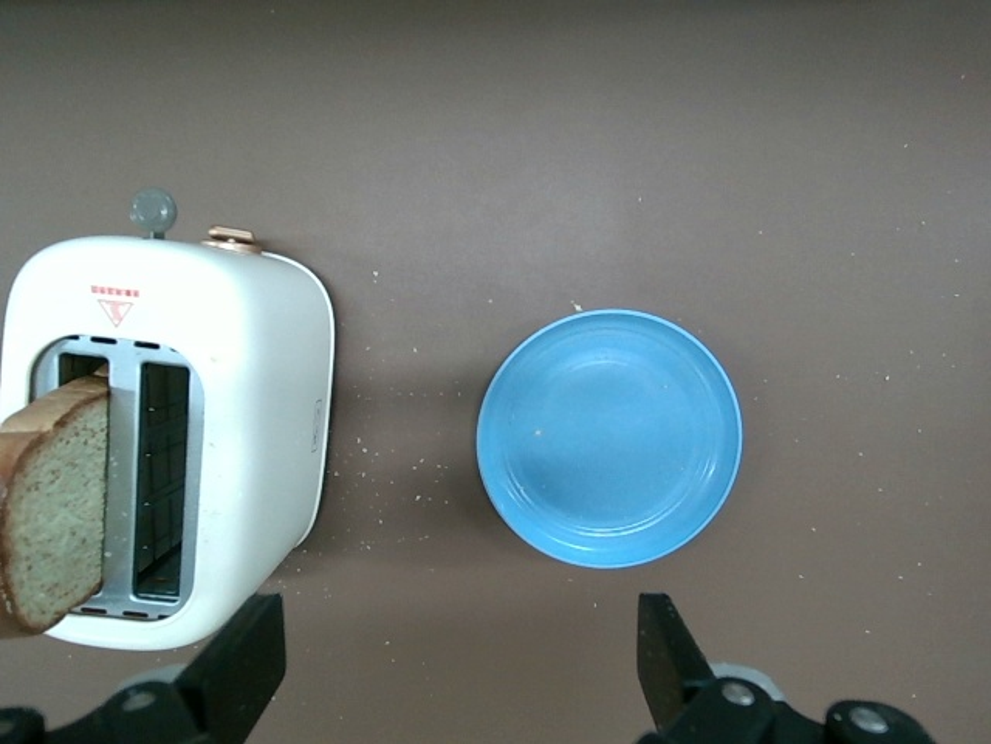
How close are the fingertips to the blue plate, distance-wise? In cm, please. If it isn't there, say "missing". About 31.7 centimetres
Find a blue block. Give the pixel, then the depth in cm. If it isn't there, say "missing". missing
